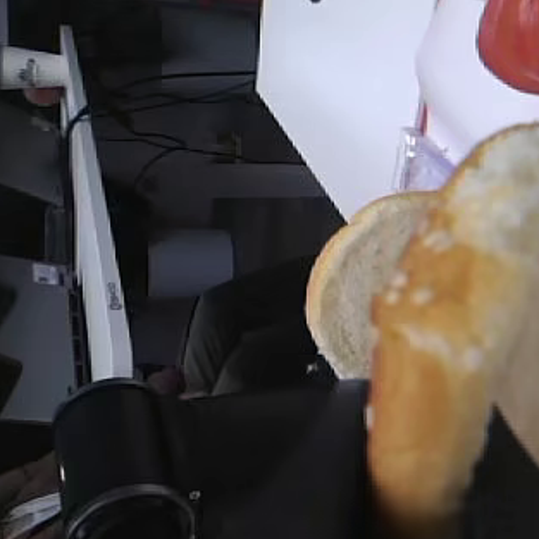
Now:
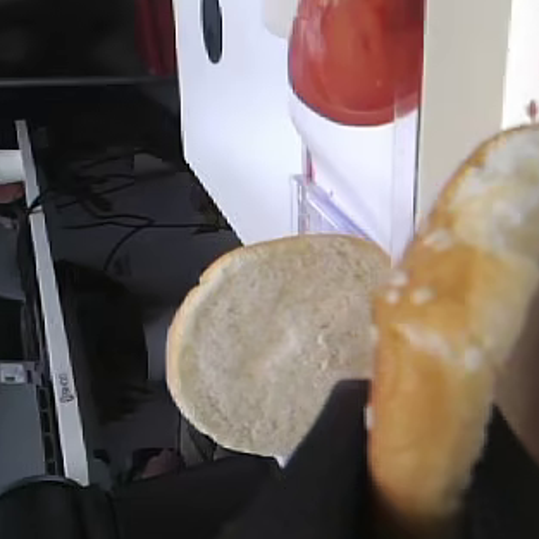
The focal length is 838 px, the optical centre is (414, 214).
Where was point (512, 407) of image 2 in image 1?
moved
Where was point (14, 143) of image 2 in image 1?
[56, 48]
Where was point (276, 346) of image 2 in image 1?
hidden
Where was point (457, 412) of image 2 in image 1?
moved
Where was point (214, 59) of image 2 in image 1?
out of view
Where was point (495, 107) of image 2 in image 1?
out of view
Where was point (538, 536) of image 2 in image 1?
on the gripper
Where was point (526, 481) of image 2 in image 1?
on the gripper
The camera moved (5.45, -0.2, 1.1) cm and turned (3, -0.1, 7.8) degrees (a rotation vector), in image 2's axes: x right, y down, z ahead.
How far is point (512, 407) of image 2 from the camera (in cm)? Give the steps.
Match in image 1: it moved, so can't triangulate
Estimated depth ≈ 12.0 cm
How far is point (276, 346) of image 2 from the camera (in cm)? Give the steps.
Match in image 1: hidden, so can't triangulate
Estimated depth ≈ 30.4 cm
